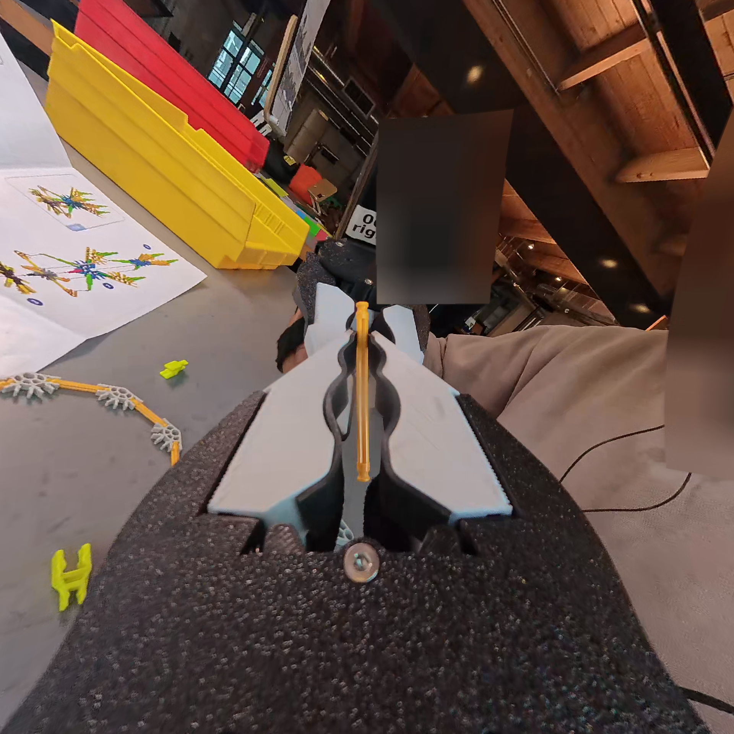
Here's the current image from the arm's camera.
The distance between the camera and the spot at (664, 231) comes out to 3872 millimeters.
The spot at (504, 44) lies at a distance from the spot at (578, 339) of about 4211 millimeters.
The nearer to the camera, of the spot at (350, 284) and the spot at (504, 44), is the spot at (350, 284).
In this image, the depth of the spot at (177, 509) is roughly 64 millimeters.
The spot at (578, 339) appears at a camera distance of 370 millimeters.
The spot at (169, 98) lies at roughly 532 millimeters from the camera.
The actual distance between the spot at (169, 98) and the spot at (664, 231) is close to 5419 millimeters.
